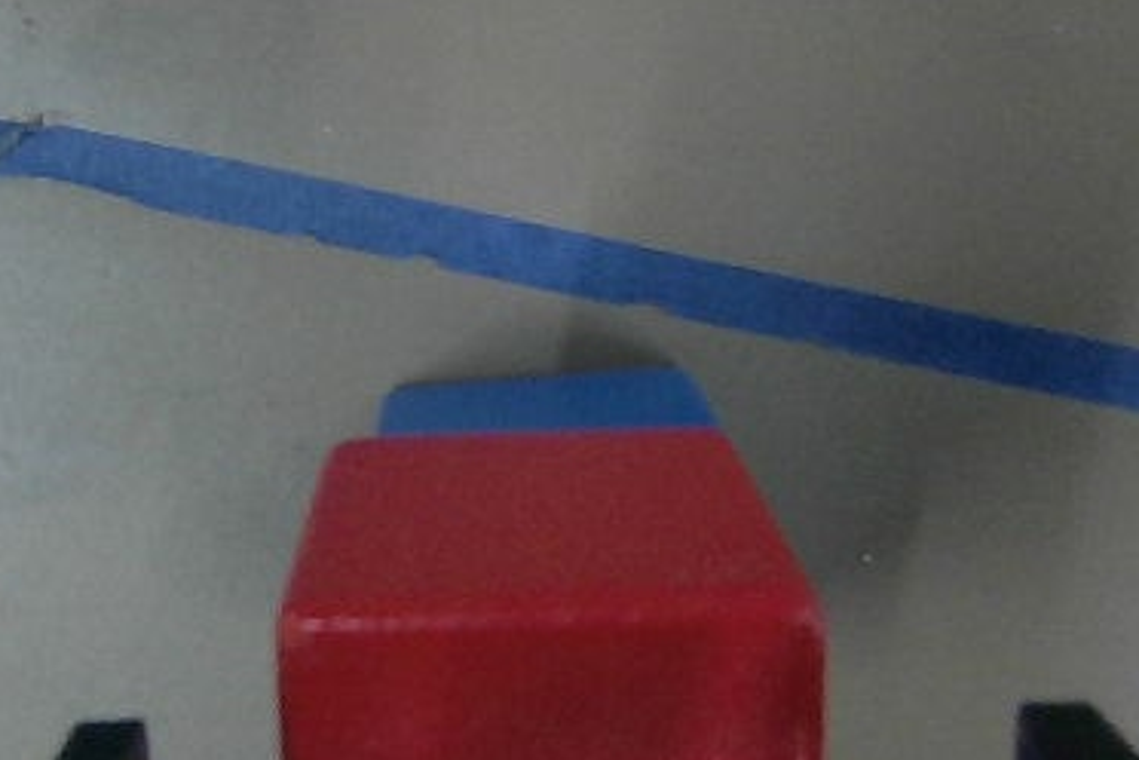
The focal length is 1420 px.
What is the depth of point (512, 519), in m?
0.151
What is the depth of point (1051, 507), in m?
0.226
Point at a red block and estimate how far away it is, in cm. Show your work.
Location: (555, 635)
Endpoints: (283, 698), (819, 698)
Size in pixels = 819 - 283 = 536 px
Actual size ≈ 4.9 cm
Distance = focal length · actual size / size in pixels = 1420 · 4.9 / 536 = 13.0 cm
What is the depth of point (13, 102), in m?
0.215
